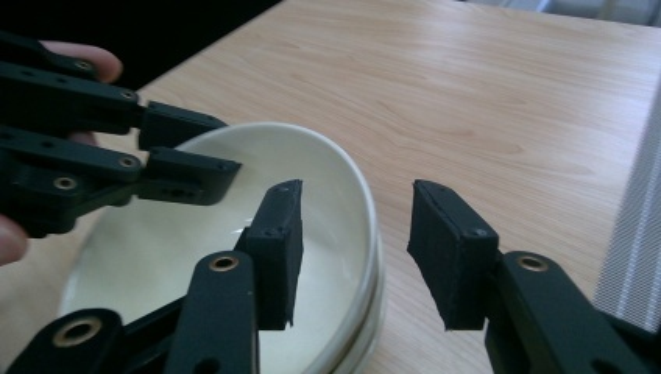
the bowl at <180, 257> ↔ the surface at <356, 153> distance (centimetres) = 17.7
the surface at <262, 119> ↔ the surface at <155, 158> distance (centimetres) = 22.3
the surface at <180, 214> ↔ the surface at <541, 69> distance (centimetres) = 36.5
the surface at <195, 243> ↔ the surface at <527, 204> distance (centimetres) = 22.4
